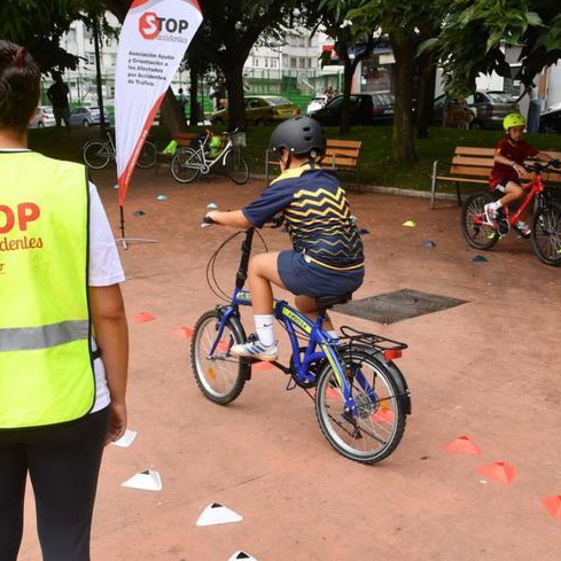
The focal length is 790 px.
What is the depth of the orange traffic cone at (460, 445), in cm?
432.8
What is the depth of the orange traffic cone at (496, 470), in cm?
403.5
